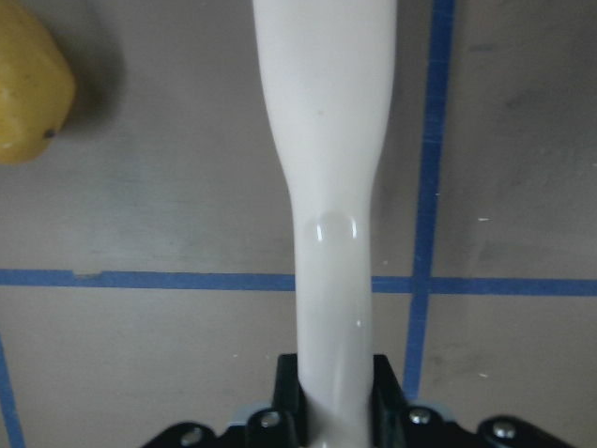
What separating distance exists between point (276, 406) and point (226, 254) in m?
0.12

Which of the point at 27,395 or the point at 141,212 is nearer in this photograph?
the point at 141,212

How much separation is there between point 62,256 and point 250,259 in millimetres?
102

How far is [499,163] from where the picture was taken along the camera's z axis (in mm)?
214

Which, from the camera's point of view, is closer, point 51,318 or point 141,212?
point 141,212

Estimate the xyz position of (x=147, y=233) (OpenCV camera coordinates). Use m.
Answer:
(-0.079, 0.005, 0.230)

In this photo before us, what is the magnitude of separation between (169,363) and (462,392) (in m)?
0.17

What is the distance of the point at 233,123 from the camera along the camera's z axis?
0.21m

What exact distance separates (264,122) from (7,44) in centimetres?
10.7

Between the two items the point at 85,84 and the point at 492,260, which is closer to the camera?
the point at 85,84

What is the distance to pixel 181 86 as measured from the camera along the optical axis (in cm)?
20.7

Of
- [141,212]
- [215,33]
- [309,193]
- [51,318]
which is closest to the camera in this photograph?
[309,193]

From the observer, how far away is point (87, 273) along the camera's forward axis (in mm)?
238

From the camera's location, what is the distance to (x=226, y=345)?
25.0cm

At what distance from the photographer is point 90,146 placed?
0.22 meters

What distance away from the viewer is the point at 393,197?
0.724 feet

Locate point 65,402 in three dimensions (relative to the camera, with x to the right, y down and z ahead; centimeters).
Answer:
(-14.3, 10.9, 26.5)

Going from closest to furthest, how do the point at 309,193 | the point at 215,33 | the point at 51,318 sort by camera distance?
the point at 309,193
the point at 215,33
the point at 51,318

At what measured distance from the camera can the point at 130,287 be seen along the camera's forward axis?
240 mm

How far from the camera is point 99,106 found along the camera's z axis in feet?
0.69

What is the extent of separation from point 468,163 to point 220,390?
7.42 inches

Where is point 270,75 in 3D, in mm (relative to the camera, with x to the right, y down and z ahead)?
(-7, -40, 117)

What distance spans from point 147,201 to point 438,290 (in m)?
0.16
